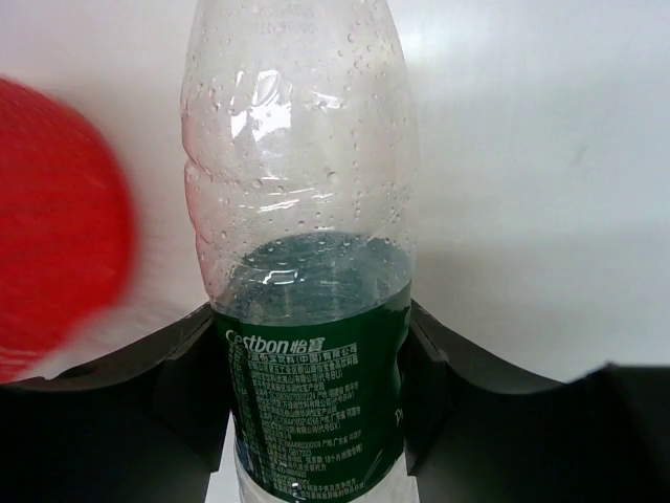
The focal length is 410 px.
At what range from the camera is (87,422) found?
5.6cm

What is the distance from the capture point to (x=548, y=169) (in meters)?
0.22

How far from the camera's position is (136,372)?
0.245ft

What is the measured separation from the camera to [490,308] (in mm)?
239

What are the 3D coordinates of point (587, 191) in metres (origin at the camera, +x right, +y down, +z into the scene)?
(0.135, -0.036, 0.217)

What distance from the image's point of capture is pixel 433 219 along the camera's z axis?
23.7 cm

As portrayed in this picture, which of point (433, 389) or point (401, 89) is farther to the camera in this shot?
point (401, 89)

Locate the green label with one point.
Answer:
(314, 347)

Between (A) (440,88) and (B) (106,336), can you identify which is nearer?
(A) (440,88)

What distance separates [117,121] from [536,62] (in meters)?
0.26

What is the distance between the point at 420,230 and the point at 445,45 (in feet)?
0.33

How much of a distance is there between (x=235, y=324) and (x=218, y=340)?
15mm

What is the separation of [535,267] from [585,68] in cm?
10.6

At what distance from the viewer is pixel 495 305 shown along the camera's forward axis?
238 millimetres

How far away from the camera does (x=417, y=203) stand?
238 mm

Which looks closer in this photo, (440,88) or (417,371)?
(417,371)

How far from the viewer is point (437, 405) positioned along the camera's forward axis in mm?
84

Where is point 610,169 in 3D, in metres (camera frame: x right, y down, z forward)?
(0.145, -0.047, 0.213)
